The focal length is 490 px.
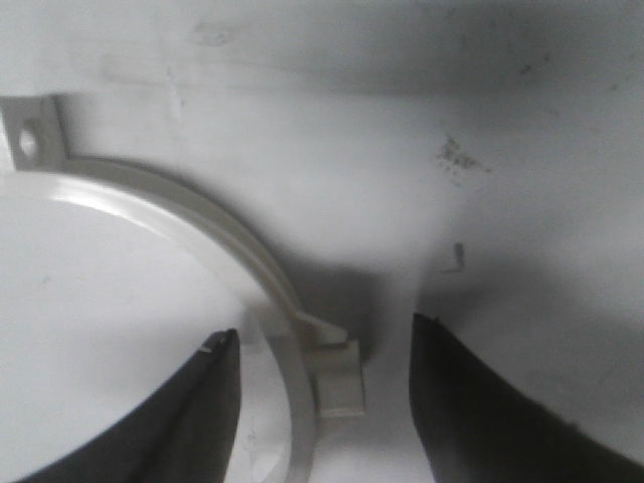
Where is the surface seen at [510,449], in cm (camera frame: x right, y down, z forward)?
(2.6, 2.9, 6.7)

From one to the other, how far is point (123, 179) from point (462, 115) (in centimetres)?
7.9

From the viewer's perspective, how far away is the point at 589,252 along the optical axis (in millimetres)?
124

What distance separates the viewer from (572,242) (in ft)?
0.40

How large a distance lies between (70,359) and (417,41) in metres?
0.12

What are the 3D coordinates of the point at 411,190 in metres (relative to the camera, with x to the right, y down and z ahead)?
(0.023, -0.010, 0.122)

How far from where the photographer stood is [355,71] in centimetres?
11.6

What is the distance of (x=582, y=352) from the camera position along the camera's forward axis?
0.13 metres

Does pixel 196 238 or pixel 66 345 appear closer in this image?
pixel 196 238

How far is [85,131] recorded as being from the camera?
121 millimetres

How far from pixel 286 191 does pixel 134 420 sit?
63mm

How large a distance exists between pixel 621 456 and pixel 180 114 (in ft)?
0.35

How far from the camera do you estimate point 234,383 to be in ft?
0.36

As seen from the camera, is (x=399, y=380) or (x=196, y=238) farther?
(x=399, y=380)

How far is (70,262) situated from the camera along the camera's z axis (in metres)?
0.13

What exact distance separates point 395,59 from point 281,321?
65 mm

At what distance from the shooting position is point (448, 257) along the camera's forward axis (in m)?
0.12

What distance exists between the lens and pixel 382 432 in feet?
0.45

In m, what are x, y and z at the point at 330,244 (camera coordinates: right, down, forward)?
(0.003, 0.004, 0.125)

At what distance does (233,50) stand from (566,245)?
0.09 m
